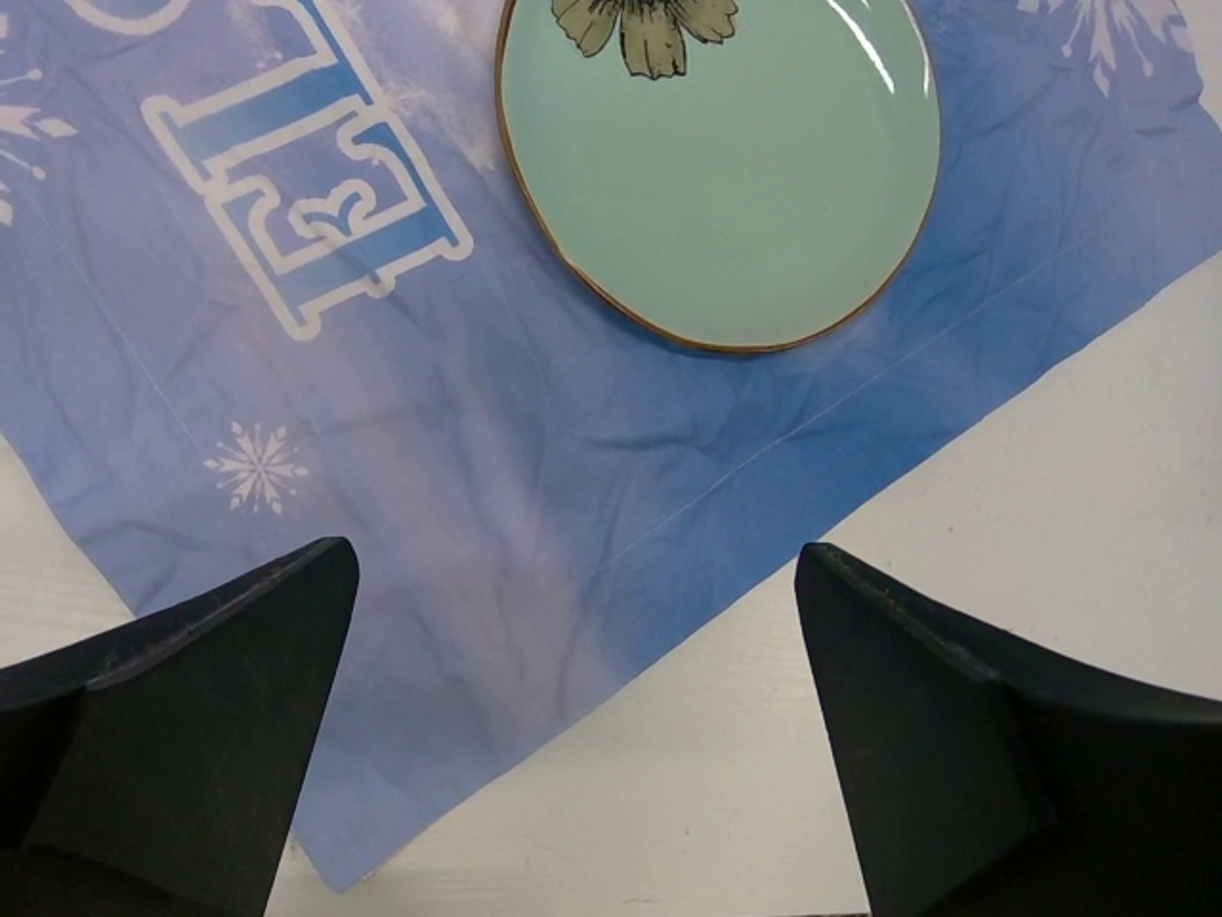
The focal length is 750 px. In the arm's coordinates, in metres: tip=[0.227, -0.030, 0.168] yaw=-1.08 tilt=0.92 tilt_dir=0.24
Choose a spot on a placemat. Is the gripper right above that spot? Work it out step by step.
Placemat: at (480, 478)
Where the gripper would land: (467, 512)
Error right in the picture: about 0.005 m
Error up in the picture: about 0.013 m
Picture right, in the arm's axes = (cos(yaw), sin(yaw)) = (cos(-1.08), sin(-1.08)) = (0.471, -0.882)
Picture up, in the arm's axes = (-sin(yaw), cos(yaw)) = (0.882, 0.471)
Move = error right * picture right + error up * picture up = 0.005 * (0.471, -0.882) + 0.013 * (0.882, 0.471) = (0.014, 0.002) m
Goal = tip + move = (0.227, -0.030) + (0.014, 0.002) = (0.241, -0.028) m
Length of the move = sqrt(0.014^2 + 0.002^2) = 0.014 m
Lined up (within 0.02 m)? 0.014 < 0.02, so yes
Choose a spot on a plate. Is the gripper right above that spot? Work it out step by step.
Plate: at (726, 172)
Where the gripper would land: (467, 512)
Error right in the picture: about 0.106 m
Error up in the picture: about 0.144 m
Picture right, in the arm's axes = (cos(yaw), sin(yaw)) = (cos(-1.08), sin(-1.08)) = (0.471, -0.882)
Picture up, in the arm's axes = (-sin(yaw), cos(yaw)) = (0.882, 0.471)
Move = error right * picture right + error up * picture up = 0.106 * (0.471, -0.882) + 0.144 * (0.882, 0.471) = (0.177, -0.026) m
Goal = tip + move = (0.227, -0.030) + (0.177, -0.026) = (0.404, -0.056) m
Length of the move = sqrt(0.177^2 + (-0.026)^2) = 0.179 m
Lined up (within 0.02 m)? 0.179 >= 0.02, so no
